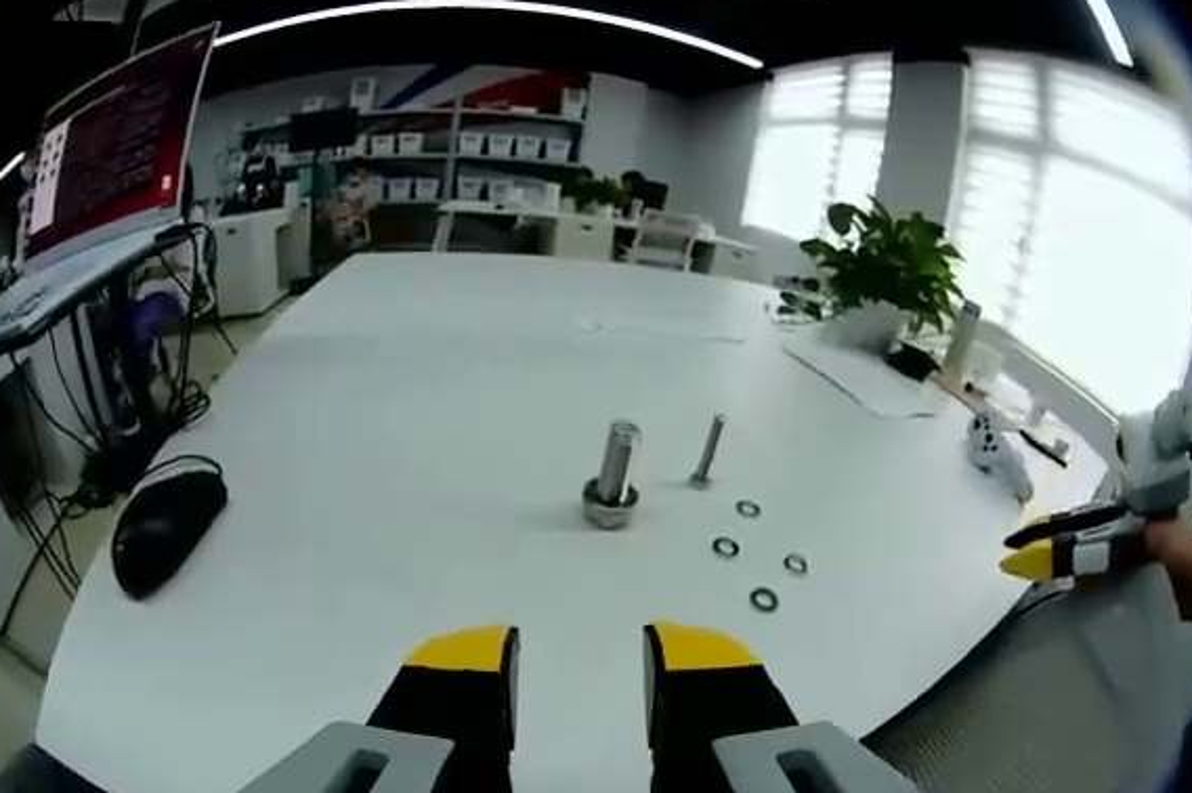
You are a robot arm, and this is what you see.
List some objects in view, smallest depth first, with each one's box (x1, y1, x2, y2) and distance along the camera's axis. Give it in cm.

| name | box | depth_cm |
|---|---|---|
| large metal bolt | [581, 420, 640, 529] | 28.3 |
| green potted plant | [783, 197, 961, 352] | 76.9 |
| office chair | [625, 210, 701, 273] | 298.4 |
| green potted plant | [562, 174, 627, 214] | 321.8 |

